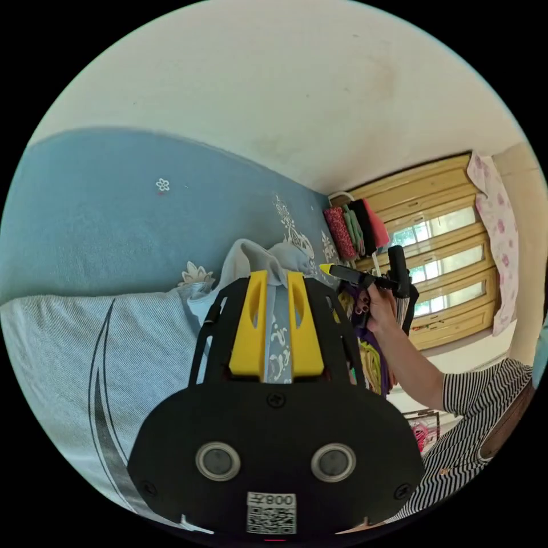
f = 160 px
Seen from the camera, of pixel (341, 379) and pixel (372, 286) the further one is pixel (372, 286).
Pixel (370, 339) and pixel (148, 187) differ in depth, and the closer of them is pixel (148, 187).
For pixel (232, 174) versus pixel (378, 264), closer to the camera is pixel (232, 174).
